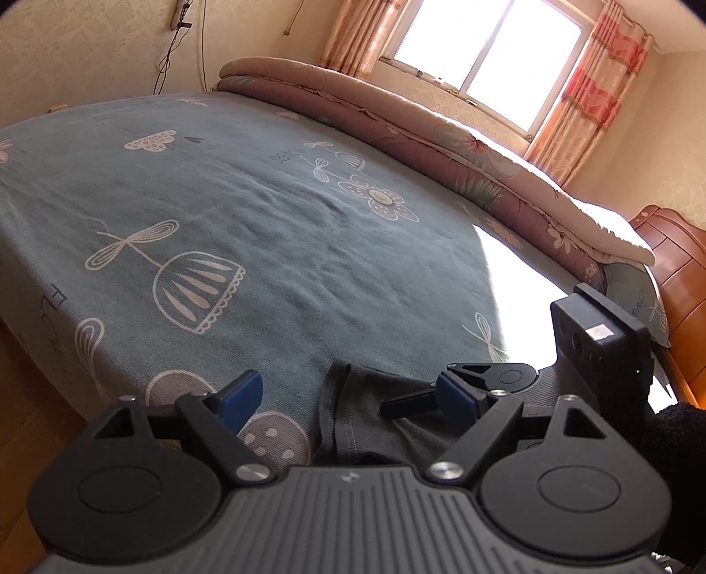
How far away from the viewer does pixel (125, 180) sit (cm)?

32.1 cm

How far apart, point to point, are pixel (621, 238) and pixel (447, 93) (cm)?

149.3 cm

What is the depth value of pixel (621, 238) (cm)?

80.1 cm

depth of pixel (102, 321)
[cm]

19.2 cm

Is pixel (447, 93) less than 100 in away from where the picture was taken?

yes

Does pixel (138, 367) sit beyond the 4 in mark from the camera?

yes

